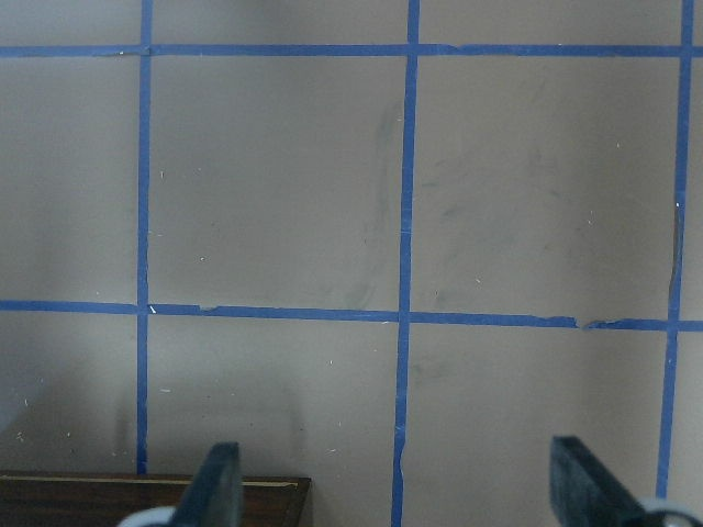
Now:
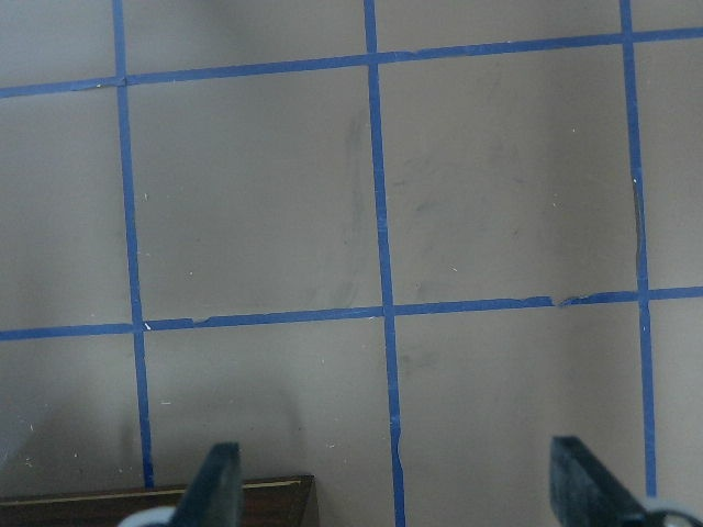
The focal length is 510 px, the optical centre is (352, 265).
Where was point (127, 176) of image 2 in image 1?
[144, 151]
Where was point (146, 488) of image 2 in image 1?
[139, 474]
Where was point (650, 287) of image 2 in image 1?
[681, 317]
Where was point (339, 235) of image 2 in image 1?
[360, 233]
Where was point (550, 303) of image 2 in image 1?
[575, 325]
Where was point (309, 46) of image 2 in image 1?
[346, 30]
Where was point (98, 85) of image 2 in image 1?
[120, 52]
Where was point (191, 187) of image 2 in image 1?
[210, 168]
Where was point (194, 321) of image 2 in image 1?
[202, 308]
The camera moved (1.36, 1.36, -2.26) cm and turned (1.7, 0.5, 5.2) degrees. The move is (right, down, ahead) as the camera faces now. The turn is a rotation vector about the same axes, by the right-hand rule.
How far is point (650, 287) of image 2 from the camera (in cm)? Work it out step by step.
Match in image 1: (681, 317)
Lens distortion: small
Without the rotation = (681, 317) rotated by (-1.7, -0.5, -5.2) degrees = (680, 302)
Disparity in x = 680 - 650 = 30 px
Pixels from centre = 680 - 352 = 328 px
Depth = (focal length * move right - pixels from centre * move ahead) / disparity = (510 * 1.36 - 328 * (-2.26)) / 30 = (693.6 - (-741.28)) / 30 = 1434.88 / 30 = 47.8 cm
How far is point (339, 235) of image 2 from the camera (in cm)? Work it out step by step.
Match in image 1: (360, 233)
Lens distortion: small
Without the rotation = (360, 233) rotated by (-1.7, -0.5, -5.2) degrees = (353, 248)
Disparity in x = 353 - 339 = 14 px
Pixels from centre = 353 - 352 = 1 px
Depth = (focal length * move right - pixels from centre * move ahead) / disparity = (510 * 1.36 - 1 * (-2.26)) / 14 = (693.6 - (-2.26)) / 14 = 695.86 / 14 = 49.7 cm
